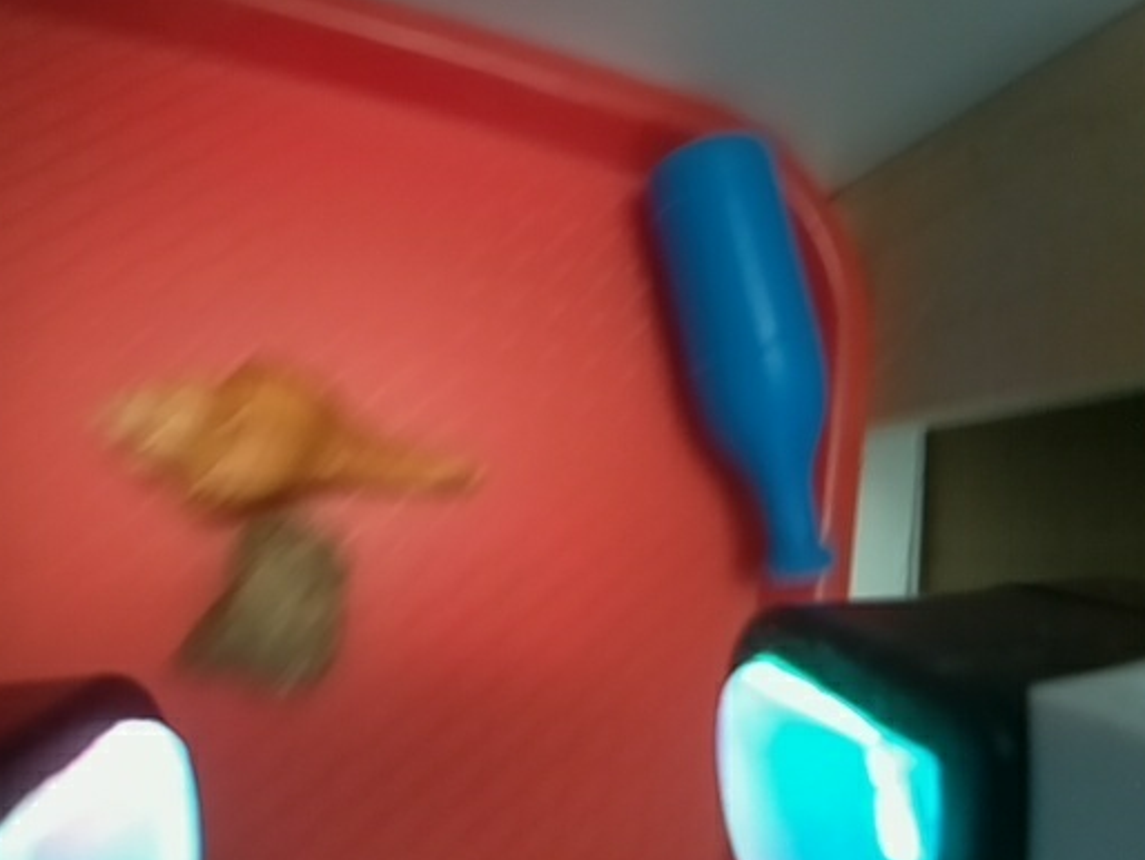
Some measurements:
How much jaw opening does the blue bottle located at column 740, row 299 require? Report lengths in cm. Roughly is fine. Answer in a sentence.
In reality, the blue bottle located at column 740, row 299 is 3 centimeters wide.
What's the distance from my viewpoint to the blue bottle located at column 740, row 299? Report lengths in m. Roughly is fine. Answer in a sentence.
The blue bottle located at column 740, row 299 is at a depth of 0.18 meters.
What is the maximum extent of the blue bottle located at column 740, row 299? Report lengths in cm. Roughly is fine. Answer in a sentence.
Judging from the image, the blue bottle located at column 740, row 299 is about 11 centimeters long.
